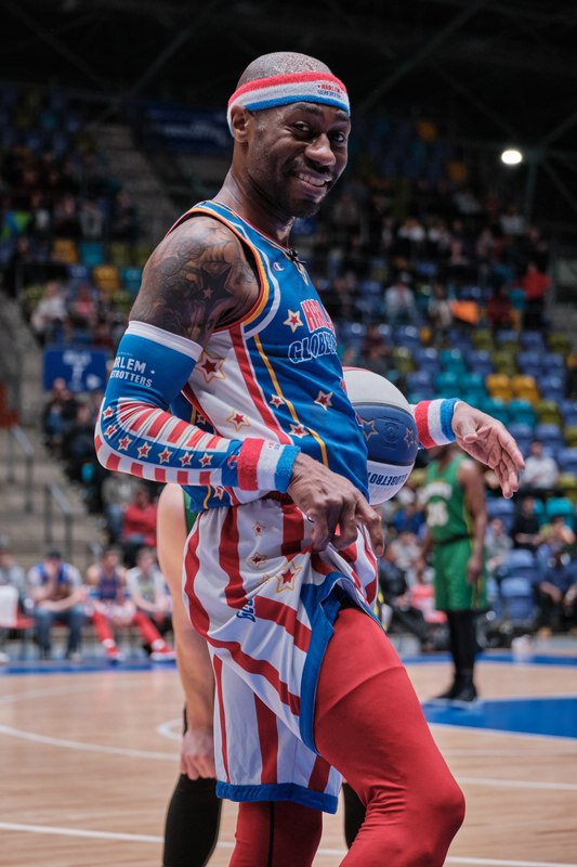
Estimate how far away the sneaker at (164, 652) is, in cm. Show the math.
Opposite edges: (150, 655), (175, 655)
Actual span across the line of sight ≈ 24.6 cm
Span in the image = 175 - 150 = 25 px
Focal length ≈ 1420 px
Depth = focal length * actual span / span in the image = 1420 * 24.6 / 25 = 1397.3 cm
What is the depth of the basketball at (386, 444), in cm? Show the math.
Opposite edges: (355, 367), (384, 503)
Actual span across the line of sight ≈ 30.3 cm
Span in the image = sqrt((384 - 355)^2 + (503 - 367)^2) = 139 px
Depth = focal length * actual span / span in the image = 1420 * 30.3 / 139 = 309.5 cm
